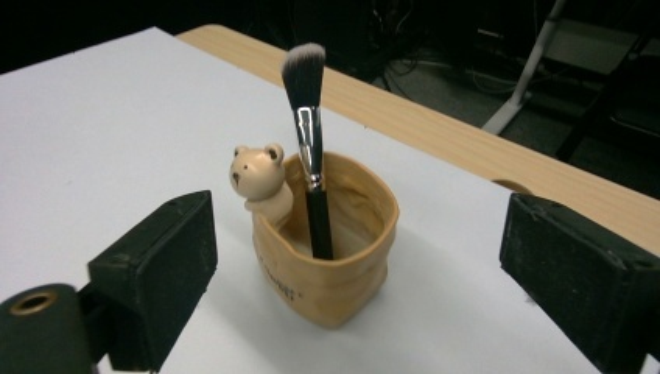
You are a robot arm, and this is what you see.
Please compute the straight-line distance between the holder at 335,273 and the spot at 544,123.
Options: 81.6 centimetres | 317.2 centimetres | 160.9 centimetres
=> 160.9 centimetres
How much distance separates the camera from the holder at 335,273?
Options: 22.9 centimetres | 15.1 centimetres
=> 15.1 centimetres
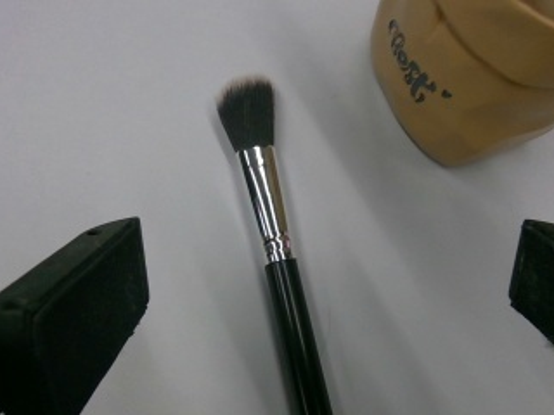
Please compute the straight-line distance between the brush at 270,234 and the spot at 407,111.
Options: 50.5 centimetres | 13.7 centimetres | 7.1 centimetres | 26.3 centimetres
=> 7.1 centimetres
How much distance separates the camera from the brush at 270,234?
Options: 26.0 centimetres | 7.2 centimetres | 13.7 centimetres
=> 13.7 centimetres
